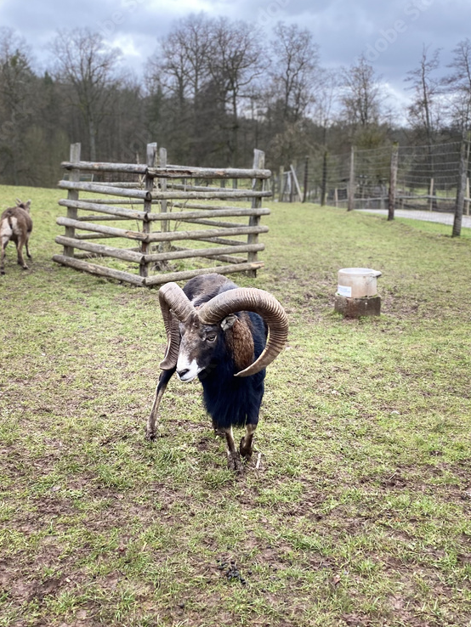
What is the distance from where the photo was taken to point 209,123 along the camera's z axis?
3382cm

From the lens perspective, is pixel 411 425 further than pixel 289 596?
Yes

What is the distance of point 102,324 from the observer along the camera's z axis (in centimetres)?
653

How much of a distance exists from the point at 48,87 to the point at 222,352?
37.1 m

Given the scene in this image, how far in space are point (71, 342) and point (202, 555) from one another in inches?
142

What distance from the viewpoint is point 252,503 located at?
322 centimetres

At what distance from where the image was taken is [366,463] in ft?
12.0

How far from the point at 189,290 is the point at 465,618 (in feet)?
8.51

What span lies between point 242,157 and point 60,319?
103 feet

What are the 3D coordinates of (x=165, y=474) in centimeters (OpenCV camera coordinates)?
(-46, 105, 347)

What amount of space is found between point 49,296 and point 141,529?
17.8 feet

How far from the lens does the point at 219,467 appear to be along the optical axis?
3586 millimetres

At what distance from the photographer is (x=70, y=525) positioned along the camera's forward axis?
295 cm

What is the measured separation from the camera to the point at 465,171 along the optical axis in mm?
14356

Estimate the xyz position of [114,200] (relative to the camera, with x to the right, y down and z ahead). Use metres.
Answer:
(-2.59, -2.42, 11.22)

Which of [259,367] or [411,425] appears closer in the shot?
[259,367]

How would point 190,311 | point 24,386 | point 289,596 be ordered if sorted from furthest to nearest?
1. point 24,386
2. point 190,311
3. point 289,596

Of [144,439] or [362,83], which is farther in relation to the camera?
[362,83]

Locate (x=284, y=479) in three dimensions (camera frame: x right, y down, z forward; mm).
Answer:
(319, 1083, 3462)

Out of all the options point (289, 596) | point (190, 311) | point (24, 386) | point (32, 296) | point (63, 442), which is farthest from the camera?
point (32, 296)

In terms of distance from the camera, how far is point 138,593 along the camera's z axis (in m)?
2.50

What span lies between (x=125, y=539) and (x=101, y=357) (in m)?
2.81

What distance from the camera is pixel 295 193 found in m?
33.5
